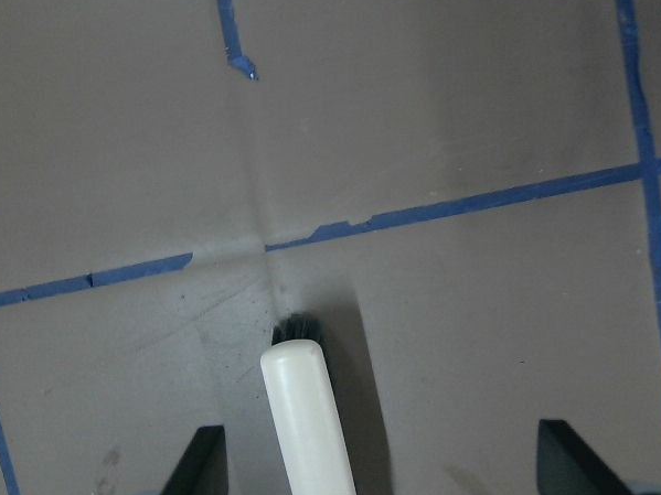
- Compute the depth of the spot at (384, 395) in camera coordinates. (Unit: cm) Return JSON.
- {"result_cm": 37.5}
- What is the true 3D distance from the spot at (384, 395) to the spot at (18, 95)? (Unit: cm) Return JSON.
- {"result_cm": 34.6}
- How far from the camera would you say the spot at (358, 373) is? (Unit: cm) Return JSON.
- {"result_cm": 37.5}
